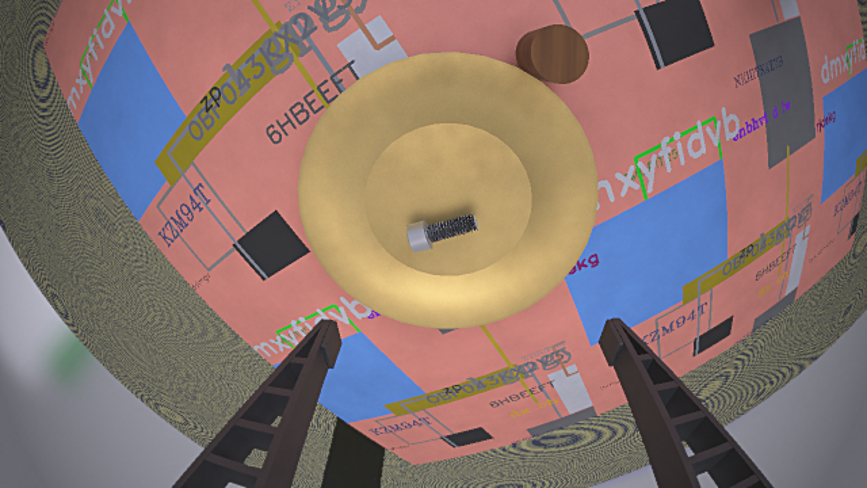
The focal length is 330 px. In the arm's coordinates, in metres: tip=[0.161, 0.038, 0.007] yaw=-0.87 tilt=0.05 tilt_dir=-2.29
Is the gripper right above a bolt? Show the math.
Bolt: at (436, 232)
Spot straight below the gripper: (463, 219)
Offset right in the image ≈ -0.016 m
Offset up in the image ≈ -0.008 m
Image right, in the arm's axes = (cos(yaw), sin(yaw)) = (cos(-0.87), sin(-0.87)) = (0.645, -0.764)
Image up, in the arm's axes = (-sin(yaw), cos(yaw)) = (0.764, 0.645)
Move = offset right × image right + offset up × image up = -0.016 × (0.645, -0.764) + (-0.008) × (0.764, 0.645) = (-0.016, 0.007) m
Target = tip + move = (0.161, 0.038) + (-0.016, 0.007) = (0.145, 0.045) m
Distance to move = √((-0.016)² + 0.007²) = 0.017 m
Lined up (within 0.02 m)? 0.017 < 0.02, so yes
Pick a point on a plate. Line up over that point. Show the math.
Plate: at (442, 170)
Spot straight below the gripper: (463, 219)
Offset right in the image ≈ -0.012 m
Offset up in the image ≈ 0.027 m
Image right, in the arm's axes = (cos(yaw), sin(yaw)) = (cos(-0.87), sin(-0.87)) = (0.645, -0.764)
Image up, in the arm's axes = (-sin(yaw), cos(yaw)) = (0.764, 0.645)
Move = offset right × image right + offset up × image up = -0.012 × (0.645, -0.764) + 0.027 × (0.764, 0.645) = (0.013, 0.027) m
Target = tip + move = (0.161, 0.038) + (0.013, 0.027) = (0.174, 0.065) m
Distance to move = √(0.013² + 0.027²) = 0.030 m
Lined up already (within 0.02 m)? 0.030 ≥ 0.02, so no
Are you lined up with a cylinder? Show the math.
Cylinder: at (553, 54)
Spot straight below the gripper: (463, 219)
Offset right in the image ≈ 0.041 m
Offset up in the image ≈ 0.096 m
Image right, in the arm's axes = (cos(yaw), sin(yaw)) = (cos(-0.87), sin(-0.87)) = (0.645, -0.764)
Image up, in the arm's axes = (-sin(yaw), cos(yaw)) = (0.764, 0.645)
Move = offset right × image right + offset up × image up = 0.041 × (0.645, -0.764) + 0.096 × (0.764, 0.645) = (0.100, 0.031) m
Target = tip + move = (0.161, 0.038) + (0.100, 0.031) = (0.261, 0.069) m
Distance to move = √(0.100² + 0.031²) = 0.105 m
Lined up (within 0.02 m)? 0.105 ≥ 0.02, so no
